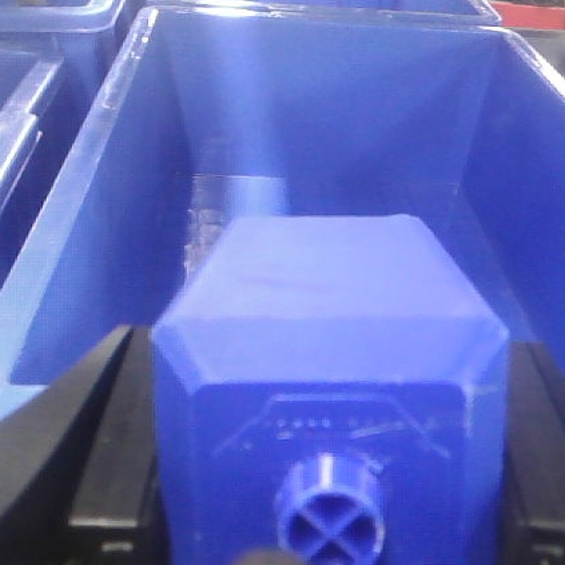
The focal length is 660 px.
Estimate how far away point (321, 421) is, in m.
0.074
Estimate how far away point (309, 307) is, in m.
0.087
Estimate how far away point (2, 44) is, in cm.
50.1
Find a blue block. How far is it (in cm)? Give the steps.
Pixel: (330, 359)
Edges: (156, 401), (502, 401)
Span in pixels = 502 - 156 = 346 px
Physical span ≈ 4.1 cm
Distance = focal length * physical span / span in pixels = 660 * 4.1 / 346 = 7.8 cm
